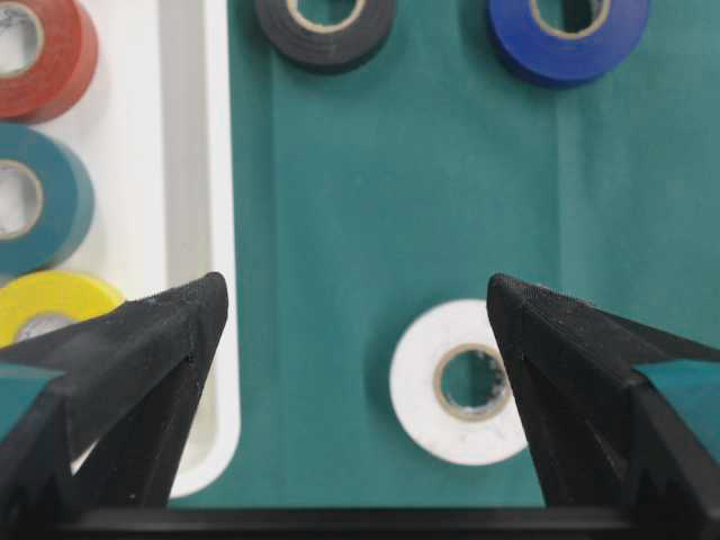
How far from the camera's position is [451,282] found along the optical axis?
357 millimetres

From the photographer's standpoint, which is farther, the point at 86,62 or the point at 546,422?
the point at 86,62

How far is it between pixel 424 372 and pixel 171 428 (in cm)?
21.4

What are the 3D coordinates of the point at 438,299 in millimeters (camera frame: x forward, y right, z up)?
(357, 40, -16)

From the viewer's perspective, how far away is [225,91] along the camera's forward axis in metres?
0.318

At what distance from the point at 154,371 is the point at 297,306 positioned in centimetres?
23.5

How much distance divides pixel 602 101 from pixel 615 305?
0.101 meters

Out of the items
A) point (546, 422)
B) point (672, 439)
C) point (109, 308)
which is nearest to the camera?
point (672, 439)

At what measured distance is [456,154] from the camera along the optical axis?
358mm

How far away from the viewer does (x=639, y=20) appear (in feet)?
1.109

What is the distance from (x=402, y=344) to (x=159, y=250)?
0.130m

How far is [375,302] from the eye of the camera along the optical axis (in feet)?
1.173

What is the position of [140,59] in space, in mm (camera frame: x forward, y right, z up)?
(358, -110, 106)

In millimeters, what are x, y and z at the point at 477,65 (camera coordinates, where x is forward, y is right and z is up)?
(359, 59, 102)

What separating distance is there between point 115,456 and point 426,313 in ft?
0.732

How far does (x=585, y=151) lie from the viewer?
35.6 centimetres

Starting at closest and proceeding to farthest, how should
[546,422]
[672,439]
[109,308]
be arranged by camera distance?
[672,439]
[546,422]
[109,308]

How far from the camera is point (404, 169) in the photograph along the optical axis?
0.359 m

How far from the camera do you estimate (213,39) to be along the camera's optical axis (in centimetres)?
31.8

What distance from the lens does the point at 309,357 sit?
1.174 feet

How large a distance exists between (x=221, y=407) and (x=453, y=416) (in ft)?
0.354
